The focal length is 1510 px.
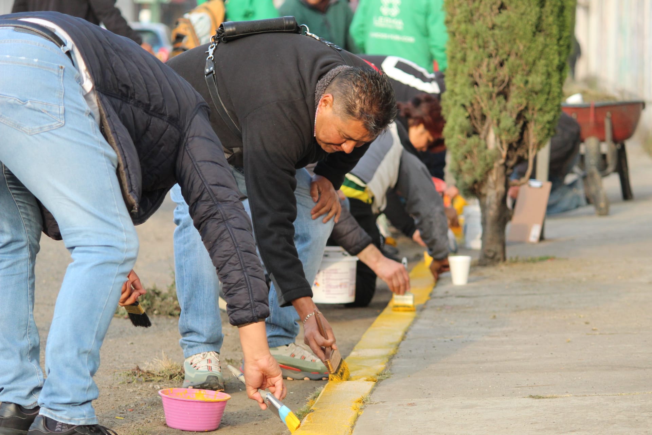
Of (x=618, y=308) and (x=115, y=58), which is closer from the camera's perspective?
(x=115, y=58)

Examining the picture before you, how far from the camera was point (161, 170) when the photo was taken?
4422 millimetres

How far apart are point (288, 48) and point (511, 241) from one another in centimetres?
807

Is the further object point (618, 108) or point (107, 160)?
point (618, 108)

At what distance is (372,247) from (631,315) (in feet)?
4.45

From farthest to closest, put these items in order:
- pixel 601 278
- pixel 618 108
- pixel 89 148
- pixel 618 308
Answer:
pixel 618 108 → pixel 601 278 → pixel 618 308 → pixel 89 148

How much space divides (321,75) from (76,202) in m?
1.82

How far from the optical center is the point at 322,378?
659 centimetres

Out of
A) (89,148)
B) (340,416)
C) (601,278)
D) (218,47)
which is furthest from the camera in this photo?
(601,278)

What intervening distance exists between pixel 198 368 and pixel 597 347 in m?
1.77

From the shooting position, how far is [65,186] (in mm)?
3889

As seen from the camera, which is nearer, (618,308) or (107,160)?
(107,160)

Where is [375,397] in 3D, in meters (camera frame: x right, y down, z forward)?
(0.18, 0.65, 5.45)

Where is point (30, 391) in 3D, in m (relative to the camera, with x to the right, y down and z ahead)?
(-0.92, 0.54, 4.70)

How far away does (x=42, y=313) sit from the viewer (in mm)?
8477

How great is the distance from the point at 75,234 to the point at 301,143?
1746 millimetres

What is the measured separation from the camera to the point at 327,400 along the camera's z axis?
5.43 m

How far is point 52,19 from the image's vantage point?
4.12 meters

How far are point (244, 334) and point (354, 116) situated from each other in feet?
4.04

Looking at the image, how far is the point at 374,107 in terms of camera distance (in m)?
5.16

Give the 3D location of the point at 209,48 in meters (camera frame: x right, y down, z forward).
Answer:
(-0.47, -0.68, 6.11)

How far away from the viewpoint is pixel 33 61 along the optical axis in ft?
12.6

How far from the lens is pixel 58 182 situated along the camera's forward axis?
3.88 m
